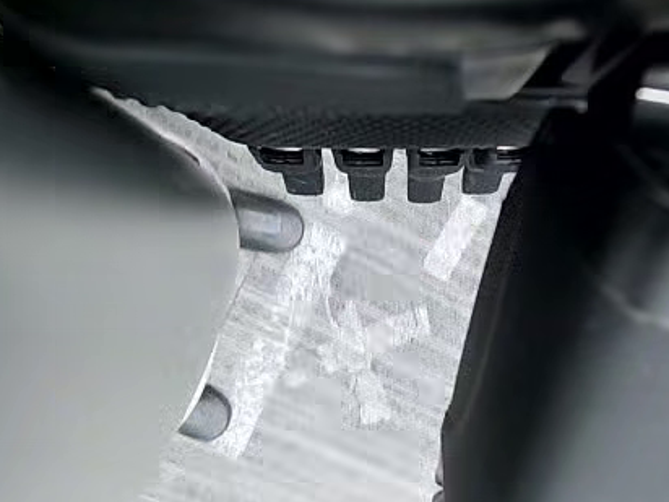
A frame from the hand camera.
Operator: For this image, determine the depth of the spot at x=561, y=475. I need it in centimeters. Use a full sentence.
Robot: The camera is separated from the spot at x=561, y=475 by 5.3 cm.
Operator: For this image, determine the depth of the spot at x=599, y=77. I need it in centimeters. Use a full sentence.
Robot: The camera is separated from the spot at x=599, y=77 by 5.1 cm.
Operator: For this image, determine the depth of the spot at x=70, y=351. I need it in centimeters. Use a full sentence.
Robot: The camera is separated from the spot at x=70, y=351 by 9.3 cm.
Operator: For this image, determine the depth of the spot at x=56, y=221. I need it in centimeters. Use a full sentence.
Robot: The camera is separated from the spot at x=56, y=221 by 8.7 cm.
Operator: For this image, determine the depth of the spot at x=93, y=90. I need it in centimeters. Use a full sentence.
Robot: The camera is separated from the spot at x=93, y=90 by 9.7 cm.
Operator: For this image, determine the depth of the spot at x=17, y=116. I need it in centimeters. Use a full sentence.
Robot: The camera is separated from the spot at x=17, y=116 by 8.1 cm.
